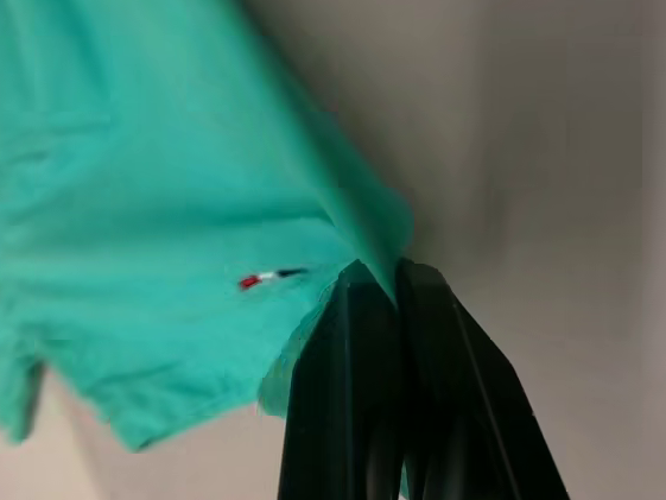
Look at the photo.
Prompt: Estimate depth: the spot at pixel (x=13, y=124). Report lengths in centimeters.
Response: 19.1 centimeters.

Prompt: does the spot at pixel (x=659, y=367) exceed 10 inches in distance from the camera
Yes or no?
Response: No

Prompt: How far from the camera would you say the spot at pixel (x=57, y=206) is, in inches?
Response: It's about 7.8 inches away.

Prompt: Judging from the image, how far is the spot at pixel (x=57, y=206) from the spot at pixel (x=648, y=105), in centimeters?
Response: Best guess: 21.2 centimeters.

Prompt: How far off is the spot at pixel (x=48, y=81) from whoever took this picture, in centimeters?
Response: Estimated at 17.6 centimeters.

